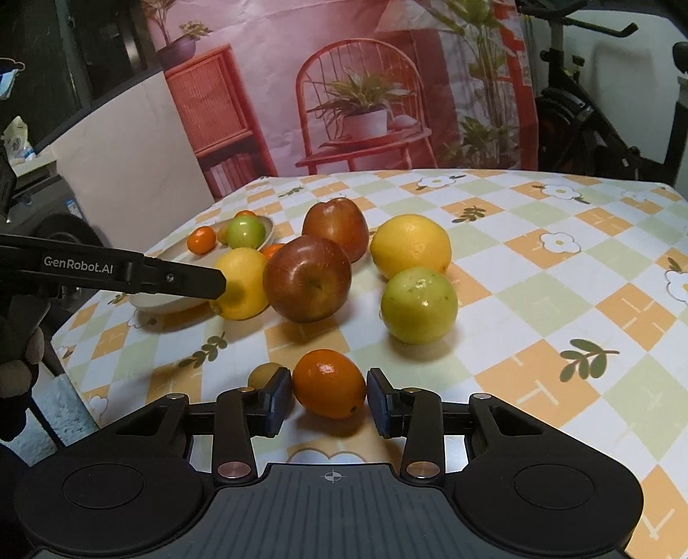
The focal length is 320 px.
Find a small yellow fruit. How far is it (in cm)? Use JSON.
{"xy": [244, 299], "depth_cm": 24.5}
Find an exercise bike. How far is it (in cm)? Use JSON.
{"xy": [579, 140], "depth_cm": 82.4}
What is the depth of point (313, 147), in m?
0.90
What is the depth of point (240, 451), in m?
0.07
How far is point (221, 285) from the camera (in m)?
0.20
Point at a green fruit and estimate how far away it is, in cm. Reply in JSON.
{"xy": [419, 305], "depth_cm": 17.4}
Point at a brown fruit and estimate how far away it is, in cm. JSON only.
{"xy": [306, 278], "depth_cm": 21.3}
